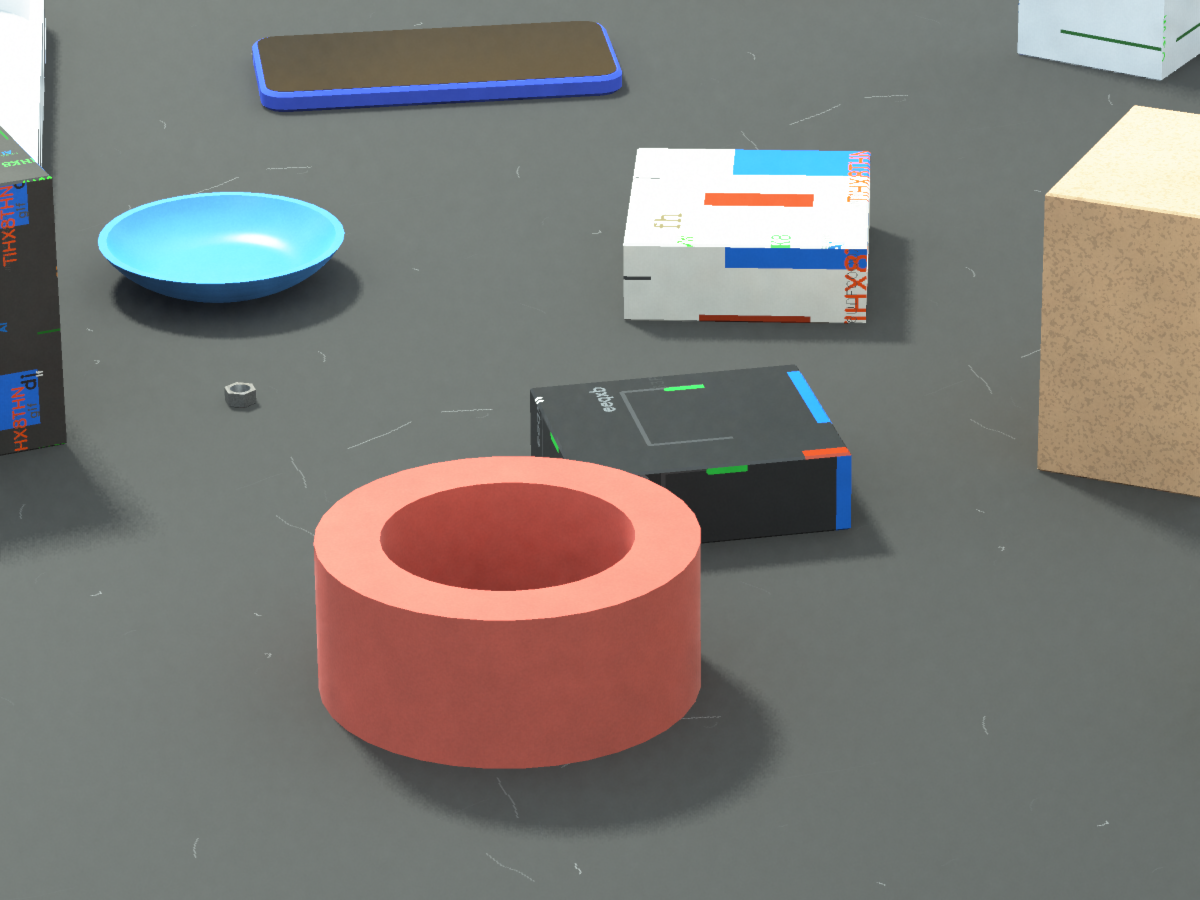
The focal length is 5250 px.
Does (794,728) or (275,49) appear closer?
(794,728)

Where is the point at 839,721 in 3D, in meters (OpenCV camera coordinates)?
(0.071, 0.080, 1.552)

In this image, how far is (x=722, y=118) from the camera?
2.016 metres

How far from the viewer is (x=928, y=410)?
1.760 metres

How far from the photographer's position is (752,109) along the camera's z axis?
202.5 cm

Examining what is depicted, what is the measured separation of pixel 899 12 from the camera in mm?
2126

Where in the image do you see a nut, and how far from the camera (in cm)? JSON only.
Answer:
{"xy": [240, 395], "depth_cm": 176.5}

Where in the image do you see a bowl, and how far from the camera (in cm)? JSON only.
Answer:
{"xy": [221, 245], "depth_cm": 189.0}

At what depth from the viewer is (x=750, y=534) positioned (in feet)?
5.470

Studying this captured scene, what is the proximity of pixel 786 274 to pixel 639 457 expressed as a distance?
0.593 feet

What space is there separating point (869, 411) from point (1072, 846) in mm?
309

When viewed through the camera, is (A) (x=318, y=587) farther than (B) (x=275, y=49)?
No

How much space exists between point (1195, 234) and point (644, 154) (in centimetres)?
29.9

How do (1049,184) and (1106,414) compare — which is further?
(1049,184)

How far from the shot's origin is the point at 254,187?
1.953 meters

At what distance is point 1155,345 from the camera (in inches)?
66.11

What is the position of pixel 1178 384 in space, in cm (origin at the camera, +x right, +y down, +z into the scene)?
(18.5, -2.1, 168.1)

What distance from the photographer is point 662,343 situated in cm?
181.5

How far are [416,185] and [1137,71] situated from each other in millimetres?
300
